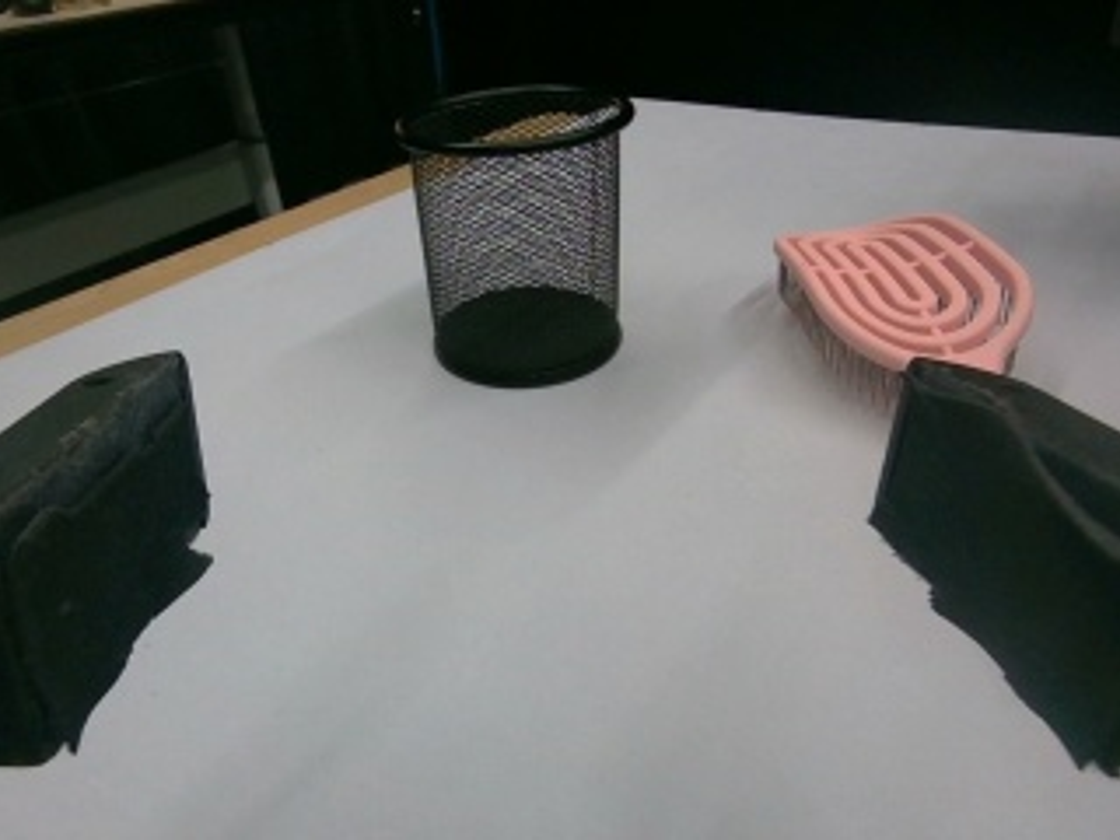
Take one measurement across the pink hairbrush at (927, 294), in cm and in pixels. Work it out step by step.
Actual size ~ 9.8 cm
Edges: (787, 299), (1035, 291)
Apparent size = sqrt((1035 - 787)**2 + (299 - 291)**2) = 248 px
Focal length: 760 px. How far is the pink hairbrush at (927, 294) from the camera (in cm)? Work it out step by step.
Depth = focal length * actual size / apparent size = 760 * 9.8 / 248 = 30.0 cm
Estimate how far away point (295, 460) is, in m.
0.283
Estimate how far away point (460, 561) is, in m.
0.232
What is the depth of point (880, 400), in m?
0.284
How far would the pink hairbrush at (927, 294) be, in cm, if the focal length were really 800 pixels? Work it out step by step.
Depth = focal length * actual size / apparent size = 800 * 9.8 / 248 = 31.6 cm
